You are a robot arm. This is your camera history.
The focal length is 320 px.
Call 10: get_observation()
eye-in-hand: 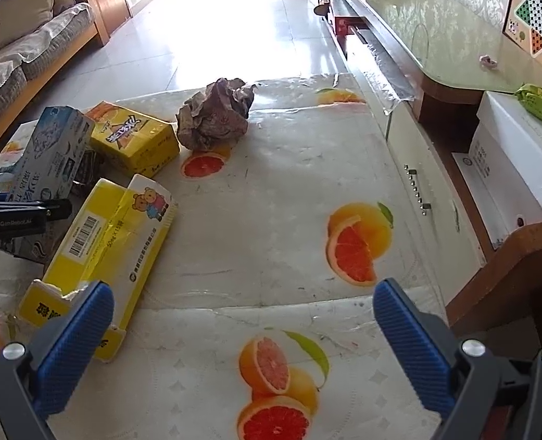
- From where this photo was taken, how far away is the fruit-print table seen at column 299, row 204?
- Around 255 mm.
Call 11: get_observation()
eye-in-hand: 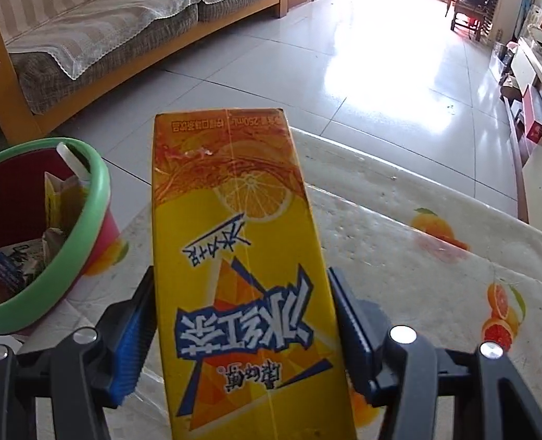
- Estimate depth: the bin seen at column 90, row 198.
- 245 mm from the camera.
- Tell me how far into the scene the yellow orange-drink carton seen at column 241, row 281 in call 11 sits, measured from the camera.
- Depth: 94 mm.
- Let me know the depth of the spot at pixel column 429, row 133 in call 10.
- Looks like 562 mm.
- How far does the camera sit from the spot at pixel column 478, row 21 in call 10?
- Its depth is about 646 mm.
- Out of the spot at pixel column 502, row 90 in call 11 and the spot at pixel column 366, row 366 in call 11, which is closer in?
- I'd say the spot at pixel column 366, row 366 in call 11.
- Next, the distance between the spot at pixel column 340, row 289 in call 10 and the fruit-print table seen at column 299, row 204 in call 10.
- About 80 mm.
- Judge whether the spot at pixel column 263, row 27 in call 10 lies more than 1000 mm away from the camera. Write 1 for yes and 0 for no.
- 1
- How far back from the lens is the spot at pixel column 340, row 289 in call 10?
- About 208 mm from the camera.
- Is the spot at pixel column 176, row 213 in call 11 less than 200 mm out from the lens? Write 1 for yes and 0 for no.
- 1
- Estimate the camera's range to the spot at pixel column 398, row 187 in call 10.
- Depth: 255 mm.
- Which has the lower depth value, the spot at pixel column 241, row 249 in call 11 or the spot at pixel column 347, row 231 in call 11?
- Going with the spot at pixel column 241, row 249 in call 11.
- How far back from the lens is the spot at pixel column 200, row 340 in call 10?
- Somewhere near 194 mm.
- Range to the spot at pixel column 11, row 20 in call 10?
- 1171 mm.
